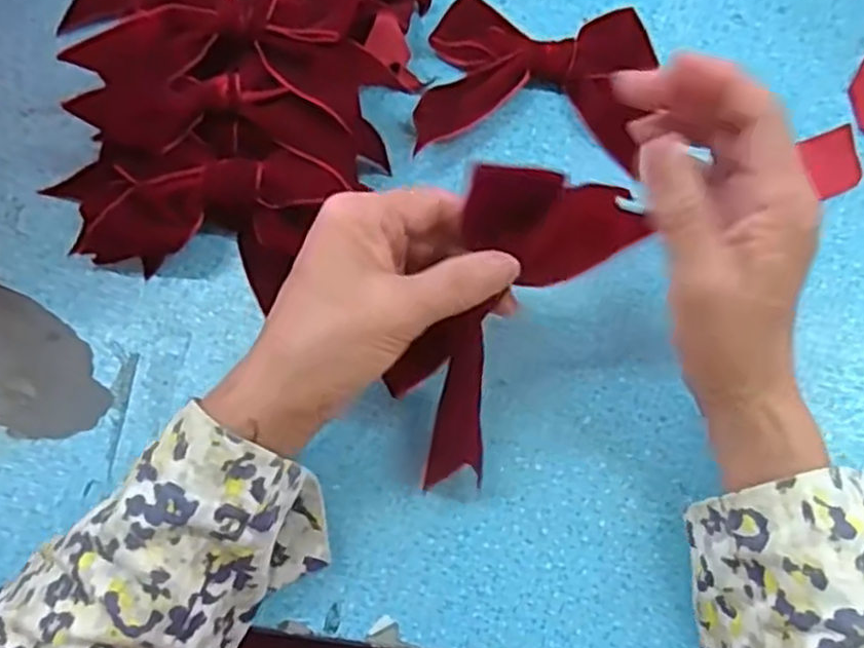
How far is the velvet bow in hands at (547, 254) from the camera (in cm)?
31.3
